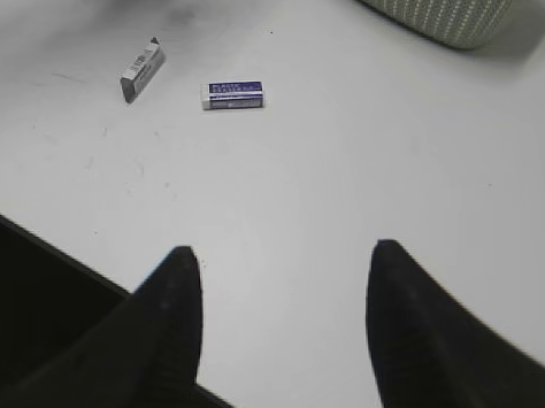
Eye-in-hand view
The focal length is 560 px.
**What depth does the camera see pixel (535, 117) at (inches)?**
About 17.7 inches

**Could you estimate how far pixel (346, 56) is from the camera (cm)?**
About 48.0 centimetres

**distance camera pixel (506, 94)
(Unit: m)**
About 0.463 metres

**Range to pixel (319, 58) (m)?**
About 0.477 metres

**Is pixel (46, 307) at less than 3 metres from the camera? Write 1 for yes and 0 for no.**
1

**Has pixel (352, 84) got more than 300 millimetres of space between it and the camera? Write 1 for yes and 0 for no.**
1

